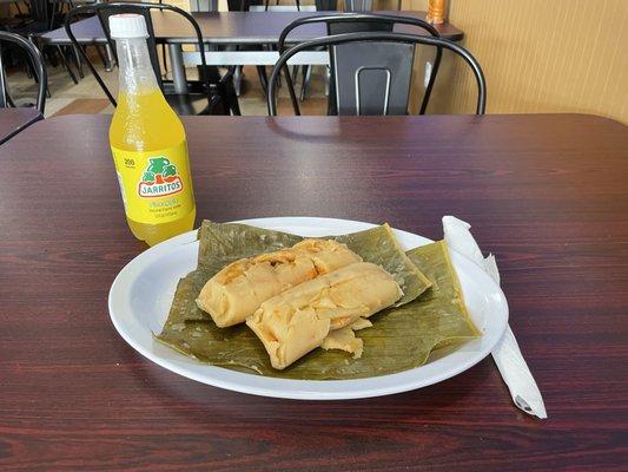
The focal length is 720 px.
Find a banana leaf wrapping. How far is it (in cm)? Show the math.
Location: (379, 340)
Edges: (172, 307), (464, 309)
Apparent size = √((464 − 172)² + (309 − 307)²) = 292 px
Physical size ≈ 22.9 cm
Depth = focal length × physical size ÷ apparent size = 720 × 22.9 ÷ 292 = 56.5 cm
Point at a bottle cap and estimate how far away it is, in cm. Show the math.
Location: (127, 26)
Edges: (110, 25), (145, 27)
Apparent size = √((145 − 110)² + (27 − 25)²) = 35 px
Physical size ≈ 2.9 cm
Depth = focal length × physical size ÷ apparent size = 720 × 2.9 ÷ 35 = 59.7 cm
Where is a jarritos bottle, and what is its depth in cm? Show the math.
Location: (147, 142)
Edges: (126, 14), (164, 238)
Apparent size = √((164 − 126)² + (238 − 14)²) = 227 px
Physical size ≈ 20.2 cm
Depth = focal length × physical size ÷ apparent size = 720 × 20.2 ÷ 227 = 64.1 cm
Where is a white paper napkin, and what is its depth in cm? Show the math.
Location: (507, 343)
Edges: (453, 216), (540, 417)
Apparent size = √((540 − 453)² + (417 − 216)²) = 219 px
Physical size ≈ 16.4 cm
Depth = focal length × physical size ÷ apparent size = 720 × 16.4 ÷ 219 = 53.9 cm
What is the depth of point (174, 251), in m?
0.640
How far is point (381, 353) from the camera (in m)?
0.537
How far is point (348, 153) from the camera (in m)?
0.931
